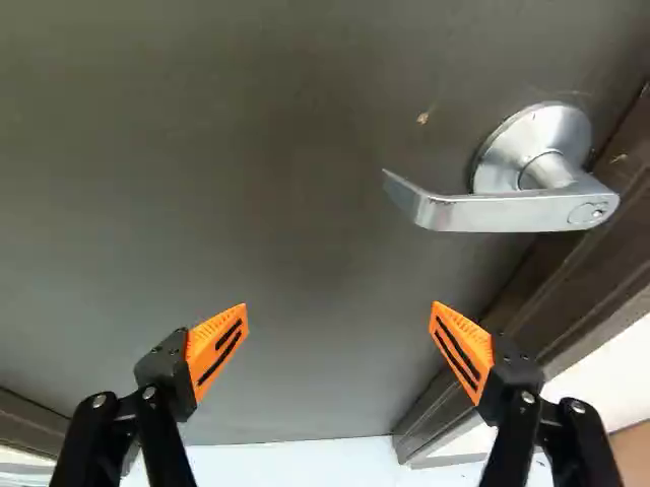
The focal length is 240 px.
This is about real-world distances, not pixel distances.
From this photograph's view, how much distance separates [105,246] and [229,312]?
18.1 centimetres

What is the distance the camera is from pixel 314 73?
0.151 m

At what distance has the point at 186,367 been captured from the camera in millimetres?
115

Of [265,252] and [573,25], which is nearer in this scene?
[573,25]

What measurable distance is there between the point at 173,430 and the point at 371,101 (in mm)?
204

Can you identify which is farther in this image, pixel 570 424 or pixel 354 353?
pixel 354 353

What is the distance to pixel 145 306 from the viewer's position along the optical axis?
0.999 ft

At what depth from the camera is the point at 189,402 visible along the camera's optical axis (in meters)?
0.117

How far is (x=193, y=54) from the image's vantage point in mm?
142

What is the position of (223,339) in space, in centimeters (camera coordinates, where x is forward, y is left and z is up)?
(15.1, 6.9, -5.4)

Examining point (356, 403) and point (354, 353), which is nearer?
point (354, 353)

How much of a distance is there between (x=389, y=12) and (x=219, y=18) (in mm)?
96

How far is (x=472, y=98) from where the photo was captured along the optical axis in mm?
163

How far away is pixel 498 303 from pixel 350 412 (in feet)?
1.682

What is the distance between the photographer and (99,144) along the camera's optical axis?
17.3 centimetres

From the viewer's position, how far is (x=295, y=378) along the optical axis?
474 millimetres

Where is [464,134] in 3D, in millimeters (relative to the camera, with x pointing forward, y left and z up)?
(179, -98, 90)
